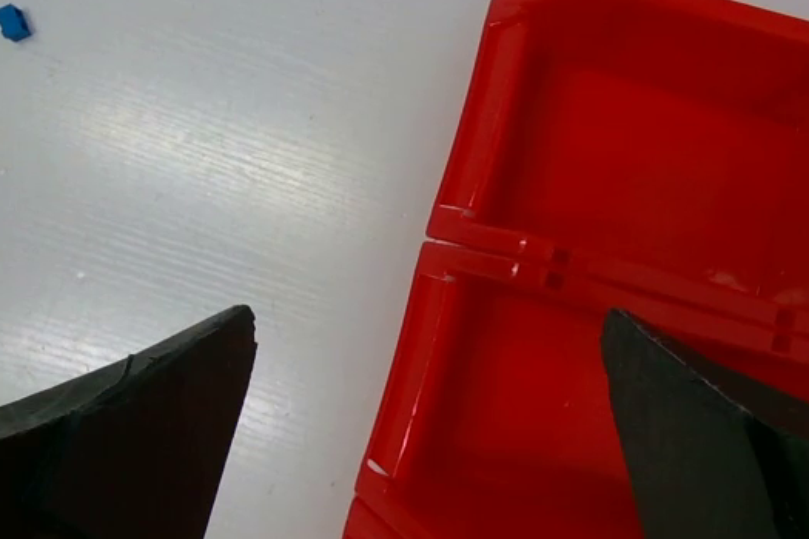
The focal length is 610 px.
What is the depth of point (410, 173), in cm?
31.2
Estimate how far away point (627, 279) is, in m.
0.230
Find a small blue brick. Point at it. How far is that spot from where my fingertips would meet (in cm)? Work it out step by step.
Where the fingertips would meet: at (425, 321), depth ≈ 14.9 cm
Small blue brick: at (11, 19), depth ≈ 31.5 cm
Ahead = object depth - fingertip depth = 31.5 - 14.9 = 16.6 cm
Right of the fingertips ≈ -22.4 cm
Down from the fingertips ≈ -13.8 cm
Distance = √(ahead² + right² + down²) = √(16.6² + (-22.4)² + (-13.8)²) = 31.1 cm
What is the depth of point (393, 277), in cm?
31.0
